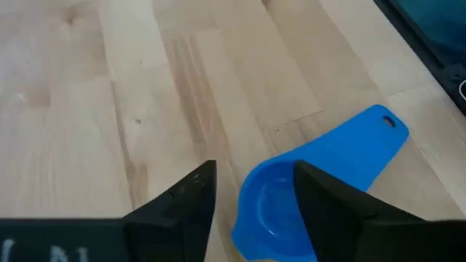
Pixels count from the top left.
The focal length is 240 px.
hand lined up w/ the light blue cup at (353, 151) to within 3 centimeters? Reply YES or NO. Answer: NO
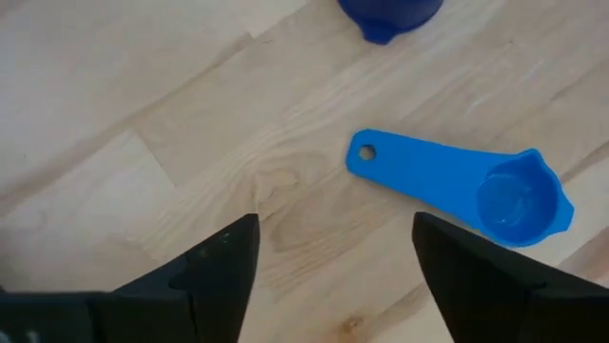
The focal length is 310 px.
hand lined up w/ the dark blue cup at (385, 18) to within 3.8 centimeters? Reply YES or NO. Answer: NO
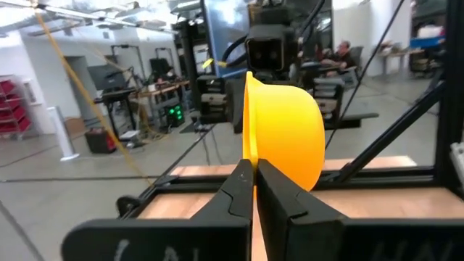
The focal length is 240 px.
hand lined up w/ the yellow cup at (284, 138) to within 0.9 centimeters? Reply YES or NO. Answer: NO
